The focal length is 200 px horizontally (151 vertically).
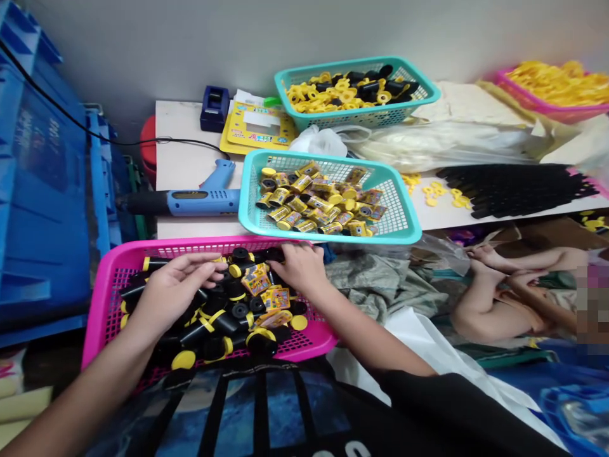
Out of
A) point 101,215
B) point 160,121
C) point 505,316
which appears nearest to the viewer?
point 101,215

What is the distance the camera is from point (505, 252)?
1.213 metres

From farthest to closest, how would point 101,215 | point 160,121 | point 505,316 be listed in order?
point 505,316 > point 160,121 > point 101,215

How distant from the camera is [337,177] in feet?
1.726

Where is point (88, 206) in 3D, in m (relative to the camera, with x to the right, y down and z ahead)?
(-0.430, -0.058, 0.322)

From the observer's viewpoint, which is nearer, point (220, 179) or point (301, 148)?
point (220, 179)

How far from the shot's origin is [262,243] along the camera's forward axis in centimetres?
38.2

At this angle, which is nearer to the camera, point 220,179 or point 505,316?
point 220,179

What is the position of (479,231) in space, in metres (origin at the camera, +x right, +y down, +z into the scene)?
(0.613, 0.017, 0.854)

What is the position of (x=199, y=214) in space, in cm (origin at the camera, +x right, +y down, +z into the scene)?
(-20.7, -3.7, 35.8)

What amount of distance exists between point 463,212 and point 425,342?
0.469 meters

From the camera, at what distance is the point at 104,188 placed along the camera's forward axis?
34.9 centimetres

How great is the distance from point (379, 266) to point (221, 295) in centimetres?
48.8

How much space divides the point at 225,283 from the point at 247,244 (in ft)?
0.338

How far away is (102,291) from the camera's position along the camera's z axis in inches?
8.87

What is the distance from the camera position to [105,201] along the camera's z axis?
33.9 centimetres

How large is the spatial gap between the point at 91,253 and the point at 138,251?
4.06 inches

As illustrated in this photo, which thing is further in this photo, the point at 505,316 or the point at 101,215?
the point at 505,316

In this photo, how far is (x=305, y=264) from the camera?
13.49 inches

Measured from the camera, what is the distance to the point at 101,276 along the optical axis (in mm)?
231

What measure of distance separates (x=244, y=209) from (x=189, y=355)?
300 millimetres

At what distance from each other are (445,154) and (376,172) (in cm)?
23.9

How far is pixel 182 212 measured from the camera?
33.9 centimetres
